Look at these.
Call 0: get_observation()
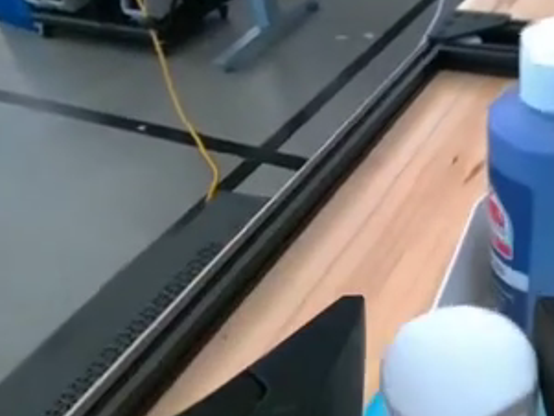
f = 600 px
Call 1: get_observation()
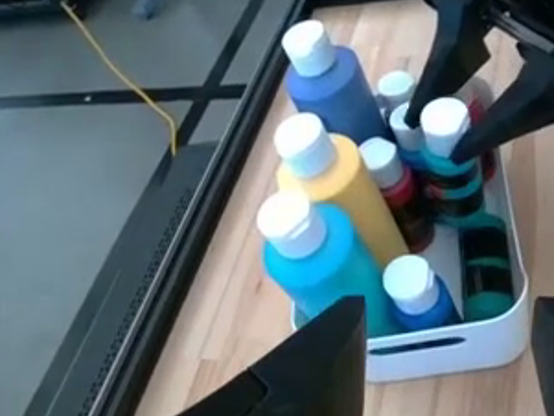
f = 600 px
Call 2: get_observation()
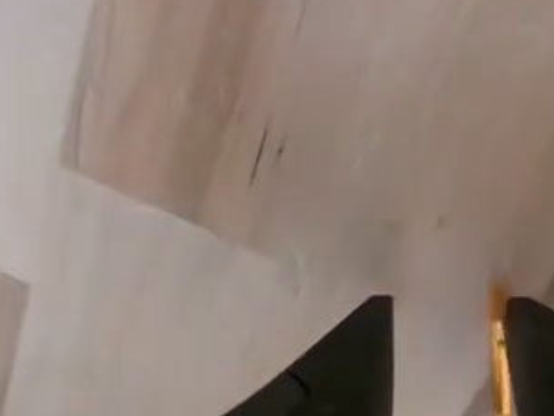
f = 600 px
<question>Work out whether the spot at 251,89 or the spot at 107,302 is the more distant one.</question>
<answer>The spot at 107,302</answer>
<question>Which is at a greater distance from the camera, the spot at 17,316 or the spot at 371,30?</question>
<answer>The spot at 17,316</answer>
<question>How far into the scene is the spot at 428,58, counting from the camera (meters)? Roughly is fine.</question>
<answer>0.1 m</answer>
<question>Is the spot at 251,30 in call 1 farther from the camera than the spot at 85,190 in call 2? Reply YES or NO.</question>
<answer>YES</answer>
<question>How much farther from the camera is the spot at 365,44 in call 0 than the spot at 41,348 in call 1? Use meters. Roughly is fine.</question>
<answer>0.7 m</answer>
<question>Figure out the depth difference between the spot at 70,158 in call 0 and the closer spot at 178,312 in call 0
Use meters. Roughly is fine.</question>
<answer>2.0 m</answer>
